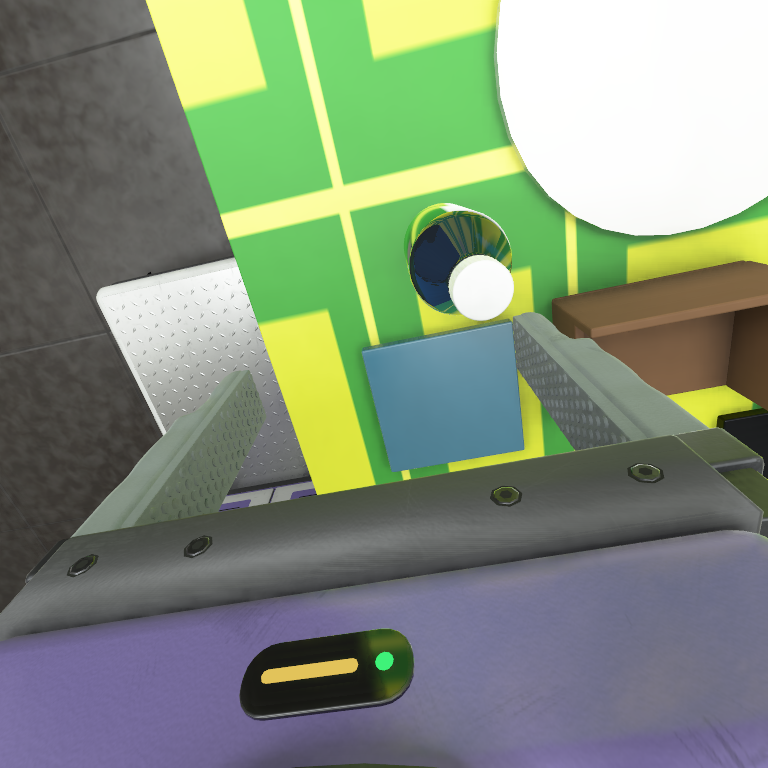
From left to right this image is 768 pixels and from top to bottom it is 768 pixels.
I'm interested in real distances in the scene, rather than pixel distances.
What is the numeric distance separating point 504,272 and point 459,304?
0.084ft

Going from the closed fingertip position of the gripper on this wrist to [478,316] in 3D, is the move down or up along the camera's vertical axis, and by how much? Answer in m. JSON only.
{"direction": "up", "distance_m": 0.027}

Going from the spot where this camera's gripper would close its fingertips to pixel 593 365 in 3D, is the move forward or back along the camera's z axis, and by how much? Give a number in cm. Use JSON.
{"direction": "back", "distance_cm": 6.5}

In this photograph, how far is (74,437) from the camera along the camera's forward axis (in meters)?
1.365

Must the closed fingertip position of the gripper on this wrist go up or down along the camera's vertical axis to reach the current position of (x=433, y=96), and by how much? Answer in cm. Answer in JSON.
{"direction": "up", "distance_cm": 21.1}

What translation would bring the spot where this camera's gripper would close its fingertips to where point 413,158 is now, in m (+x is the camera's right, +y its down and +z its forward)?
(0.024, -0.173, 0.162)

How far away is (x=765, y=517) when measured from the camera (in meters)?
0.067

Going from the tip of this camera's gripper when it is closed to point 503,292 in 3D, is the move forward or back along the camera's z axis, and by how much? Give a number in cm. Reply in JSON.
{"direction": "forward", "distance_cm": 2.6}

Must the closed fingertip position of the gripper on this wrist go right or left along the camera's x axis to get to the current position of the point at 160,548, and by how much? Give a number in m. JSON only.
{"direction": "left", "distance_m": 0.037}

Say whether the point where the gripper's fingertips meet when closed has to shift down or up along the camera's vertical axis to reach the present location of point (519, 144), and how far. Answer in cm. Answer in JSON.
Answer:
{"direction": "up", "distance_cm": 17.7}

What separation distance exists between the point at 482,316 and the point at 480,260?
2.7 cm

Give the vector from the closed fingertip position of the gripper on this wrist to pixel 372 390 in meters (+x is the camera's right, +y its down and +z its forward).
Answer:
(-0.011, 0.013, 0.235)

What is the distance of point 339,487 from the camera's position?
48.4 centimetres

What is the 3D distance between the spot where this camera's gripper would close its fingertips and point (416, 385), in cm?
23.4

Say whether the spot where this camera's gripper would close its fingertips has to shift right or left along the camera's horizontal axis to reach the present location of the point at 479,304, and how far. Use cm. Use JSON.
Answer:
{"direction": "right", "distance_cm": 4.7}

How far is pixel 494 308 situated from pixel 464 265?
26mm

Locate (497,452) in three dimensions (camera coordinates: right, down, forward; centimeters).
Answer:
(11.7, 7.0, 44.9)

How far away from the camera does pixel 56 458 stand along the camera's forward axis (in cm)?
139.8

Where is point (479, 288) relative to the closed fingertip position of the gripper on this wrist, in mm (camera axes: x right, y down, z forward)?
(47, -40, 25)

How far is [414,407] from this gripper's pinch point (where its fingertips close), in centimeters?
24.6
